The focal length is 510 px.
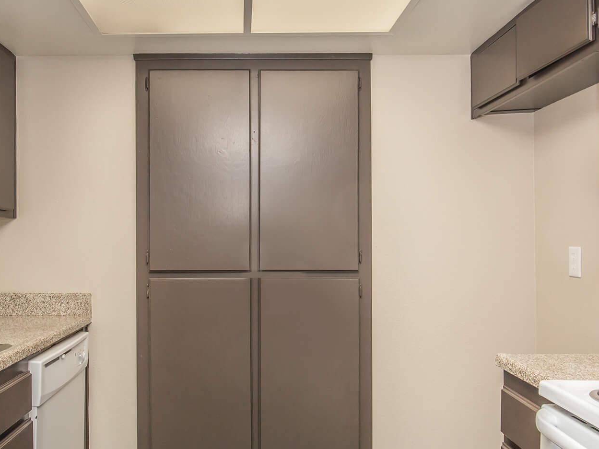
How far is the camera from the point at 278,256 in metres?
2.47

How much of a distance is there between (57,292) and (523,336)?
2.32 meters

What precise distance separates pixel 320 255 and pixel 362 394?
71 centimetres

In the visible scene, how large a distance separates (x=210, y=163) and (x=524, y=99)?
1454 mm

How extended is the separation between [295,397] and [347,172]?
112cm

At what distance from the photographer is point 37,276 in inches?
96.3

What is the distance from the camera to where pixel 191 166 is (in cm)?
245

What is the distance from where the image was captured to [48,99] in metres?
2.46

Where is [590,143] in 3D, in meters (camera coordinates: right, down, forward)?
(1.18, -0.33, 2.18)

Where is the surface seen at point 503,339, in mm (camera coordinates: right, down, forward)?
(1002, 569, 2617)

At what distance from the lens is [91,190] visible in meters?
2.47

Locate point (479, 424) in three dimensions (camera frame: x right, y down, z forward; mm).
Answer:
(885, 993, 2620)

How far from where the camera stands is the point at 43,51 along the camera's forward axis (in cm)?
239

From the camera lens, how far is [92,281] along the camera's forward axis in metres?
2.47

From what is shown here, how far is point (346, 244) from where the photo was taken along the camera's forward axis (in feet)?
8.24

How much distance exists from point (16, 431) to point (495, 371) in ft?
7.00

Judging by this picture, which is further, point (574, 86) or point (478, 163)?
point (478, 163)

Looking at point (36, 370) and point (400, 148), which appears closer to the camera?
point (36, 370)

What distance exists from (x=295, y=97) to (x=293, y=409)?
1517mm

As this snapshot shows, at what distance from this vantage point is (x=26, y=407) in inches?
68.6

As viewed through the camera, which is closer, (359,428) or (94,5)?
(94,5)
